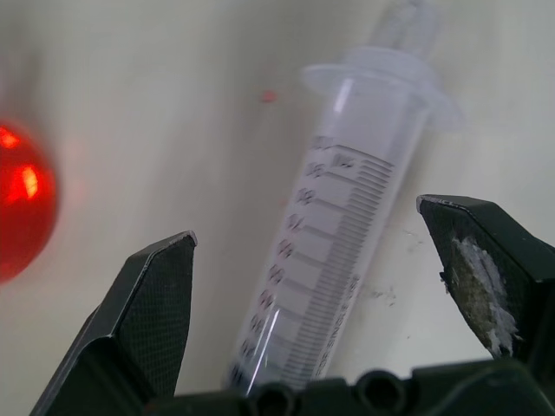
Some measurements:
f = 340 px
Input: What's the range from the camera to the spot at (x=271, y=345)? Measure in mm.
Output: 94 mm
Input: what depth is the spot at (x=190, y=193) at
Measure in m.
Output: 0.132 m
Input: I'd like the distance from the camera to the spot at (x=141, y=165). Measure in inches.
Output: 5.3 in
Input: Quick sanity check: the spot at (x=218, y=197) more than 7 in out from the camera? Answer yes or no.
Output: No
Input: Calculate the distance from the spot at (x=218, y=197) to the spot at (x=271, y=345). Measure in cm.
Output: 5.9 cm
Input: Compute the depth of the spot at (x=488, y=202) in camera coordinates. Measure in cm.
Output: 7.8 cm
